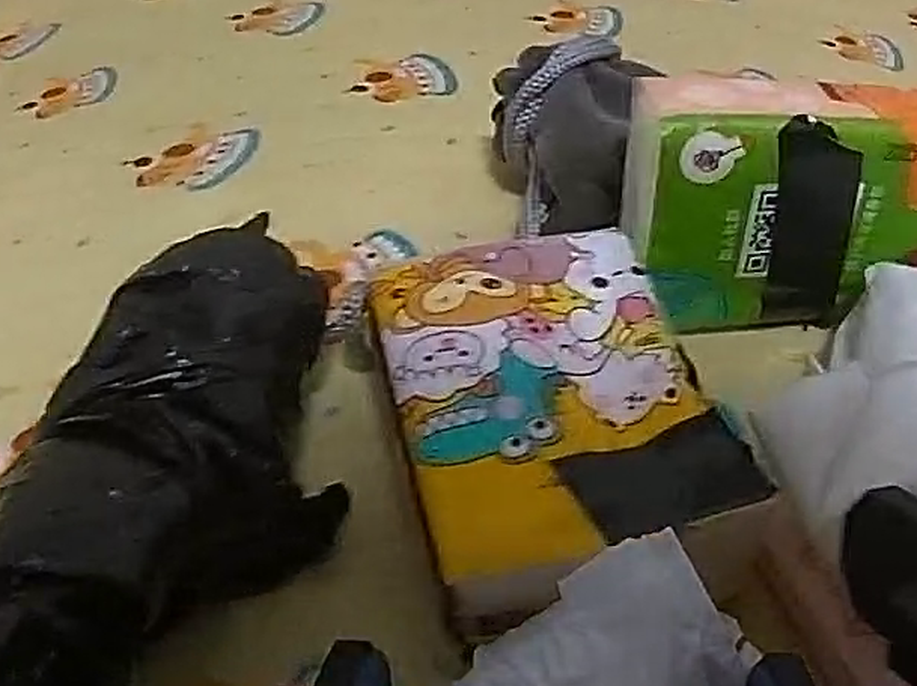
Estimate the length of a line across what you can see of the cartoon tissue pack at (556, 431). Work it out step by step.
True size ≈ 4.9 cm
Edge pixels: (410, 473), (702, 391)
Apparent size = √((702 − 410)² + (473 − 391)²) = 303 px
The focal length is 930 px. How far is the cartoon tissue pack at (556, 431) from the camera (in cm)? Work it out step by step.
Distance = focal length × true size / apparent size = 930 × 4.9 / 303 = 15.0 cm
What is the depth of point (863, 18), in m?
0.37
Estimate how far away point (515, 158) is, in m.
0.22
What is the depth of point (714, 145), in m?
0.16
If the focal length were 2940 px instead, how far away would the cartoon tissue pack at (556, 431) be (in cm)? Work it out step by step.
Distance = focal length × true size / apparent size = 2940 × 4.9 / 303 = 47.5 cm
